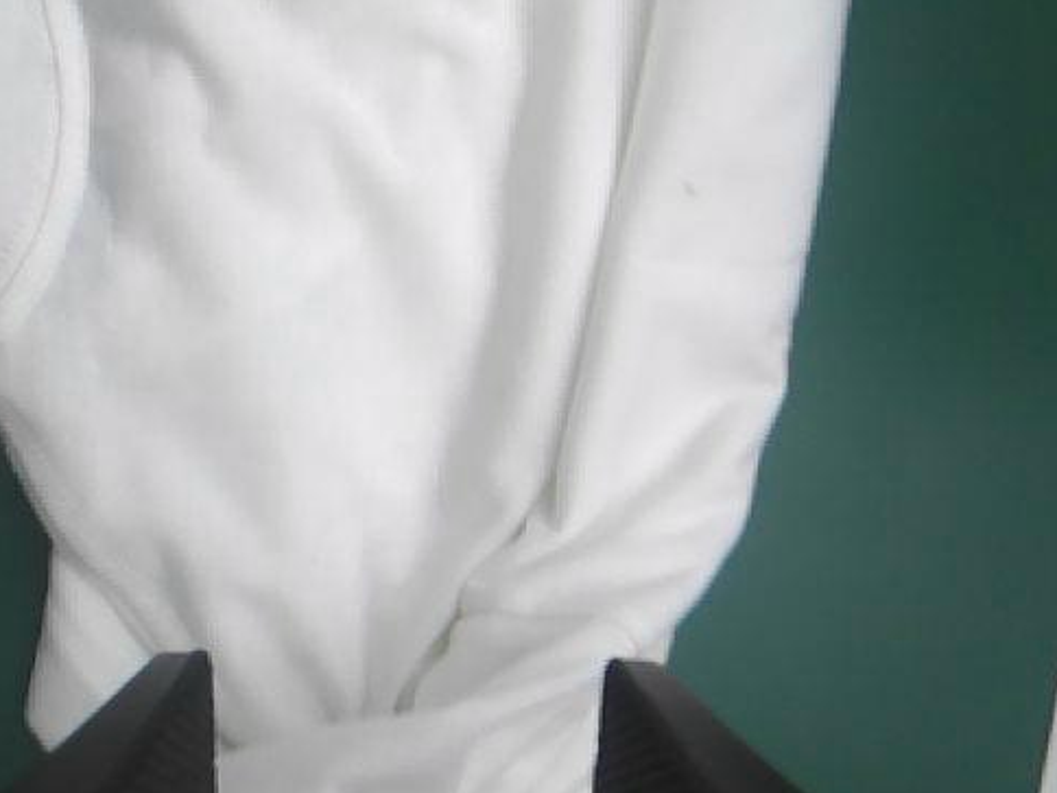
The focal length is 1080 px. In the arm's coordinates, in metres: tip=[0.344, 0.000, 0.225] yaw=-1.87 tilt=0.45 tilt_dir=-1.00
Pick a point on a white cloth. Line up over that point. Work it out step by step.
White cloth: pixel (370, 293)
Going straight down, the gripper lands at: (225, 571)
Gap right in the image ≈ 0.037 m
Gap up in the image ≈ 0.068 m
Image right, in the arm's axes = (cos(yaw), sin(yaw)) = (cos(-1.87), sin(-1.87)) = (-0.295, -0.956)
Image up, in the arm's axes = (-sin(yaw), cos(yaw)) = (0.956, -0.295)
Move = gap right × image right + gap up × image up = 0.037 × (-0.295, -0.956) + 0.068 × (0.956, -0.295) = (0.054, -0.055) m
New position = tip + move = (0.344, 0.000) + (0.054, -0.055) = (0.398, -0.055) m
Distance to move = √(0.054² + (-0.055)²) = 0.077 m
Already lined up (within 0.02 m)? 0.077 ≥ 0.02, so no
